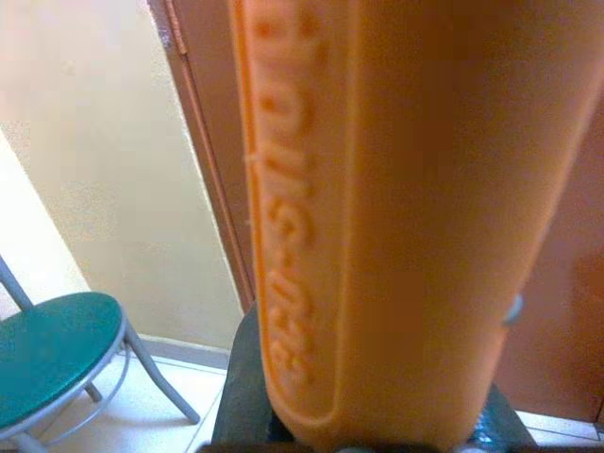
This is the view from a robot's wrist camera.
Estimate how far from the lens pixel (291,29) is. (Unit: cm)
4.4 centimetres
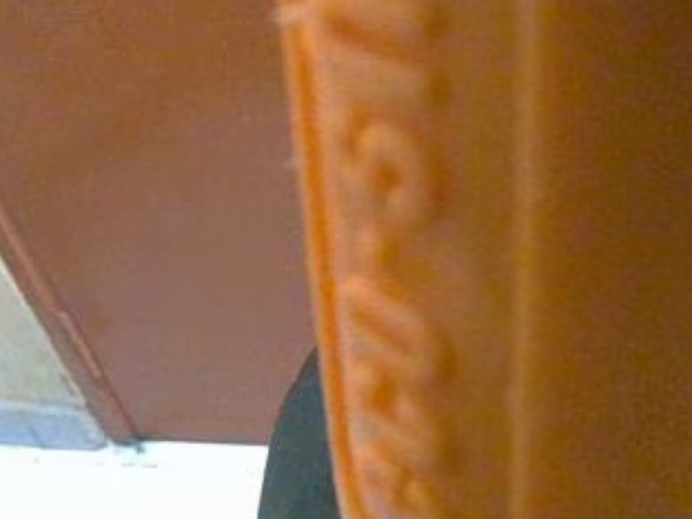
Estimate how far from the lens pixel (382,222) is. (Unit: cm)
6.1 centimetres
